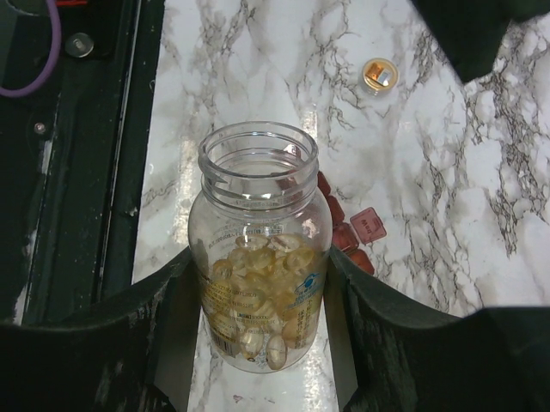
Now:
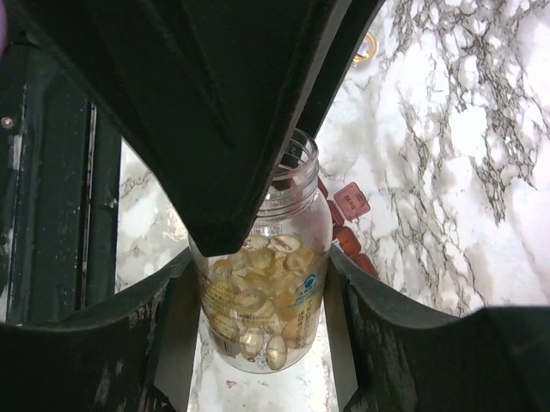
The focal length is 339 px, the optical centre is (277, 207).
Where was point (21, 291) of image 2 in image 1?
[38, 292]
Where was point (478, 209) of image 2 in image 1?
[490, 240]
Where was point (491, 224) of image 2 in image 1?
[502, 256]
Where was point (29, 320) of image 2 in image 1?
[44, 321]
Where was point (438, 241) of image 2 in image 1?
[450, 269]
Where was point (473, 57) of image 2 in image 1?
[491, 92]
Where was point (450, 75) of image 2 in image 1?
[467, 109]
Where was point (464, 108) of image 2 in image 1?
[480, 141]
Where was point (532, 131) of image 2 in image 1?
[546, 167]
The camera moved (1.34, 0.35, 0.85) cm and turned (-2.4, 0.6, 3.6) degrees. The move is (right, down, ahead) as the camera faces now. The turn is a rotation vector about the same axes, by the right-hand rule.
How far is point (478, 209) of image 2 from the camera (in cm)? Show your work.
In image 1: (490, 240)
Lens distortion: small
With the camera's turn undone = (490, 240) rotated by (2.4, -0.6, -3.6) degrees = (486, 212)
Parallax in x = 486 - 478 = 8 px, too small to triangulate
Depth: about 33.7 cm
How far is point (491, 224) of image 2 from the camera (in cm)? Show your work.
In image 1: (502, 256)
Lens distortion: small
With the camera's turn undone = (502, 256) rotated by (2.4, -0.6, -3.6) degrees = (498, 227)
Parallax in x = 498 - 491 = 7 px, too small to triangulate
Depth: about 33.5 cm
